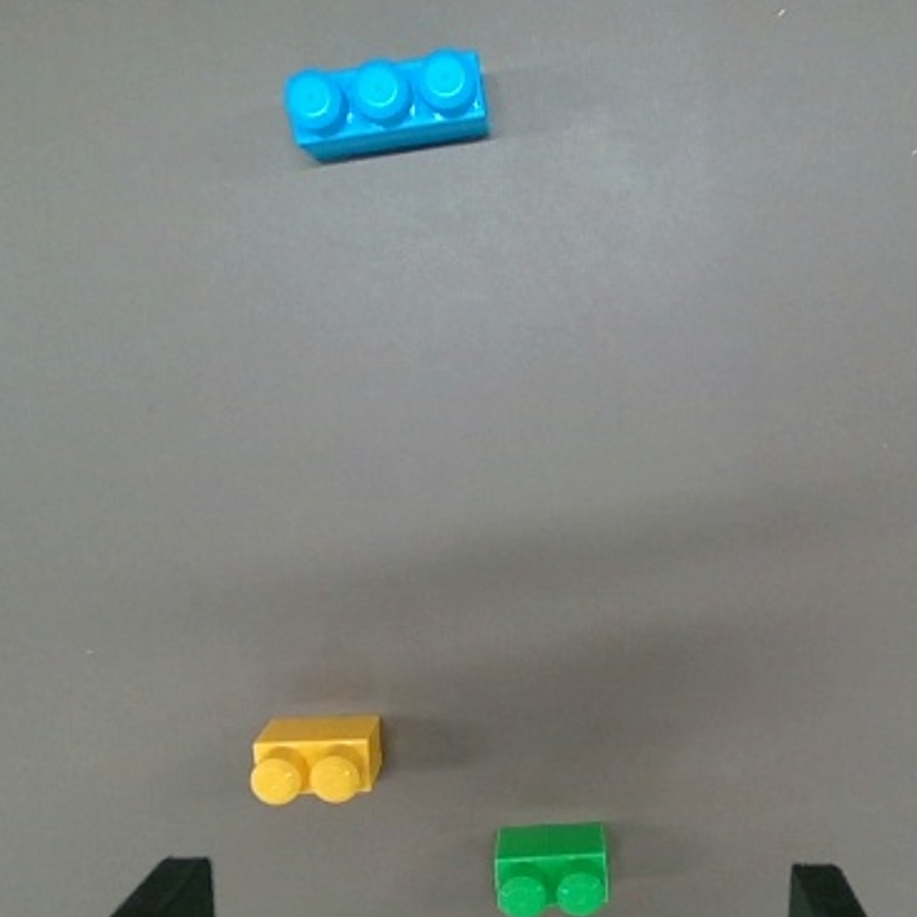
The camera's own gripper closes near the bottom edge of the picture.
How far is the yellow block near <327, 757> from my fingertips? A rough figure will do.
Around 38 centimeters.

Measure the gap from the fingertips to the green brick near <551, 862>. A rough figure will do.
Around 40 centimeters.

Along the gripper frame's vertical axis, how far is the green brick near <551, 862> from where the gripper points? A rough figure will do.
Down by 17 centimeters.

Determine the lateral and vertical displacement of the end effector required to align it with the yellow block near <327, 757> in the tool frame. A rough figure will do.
Left by 12 centimeters, then down by 10 centimeters.

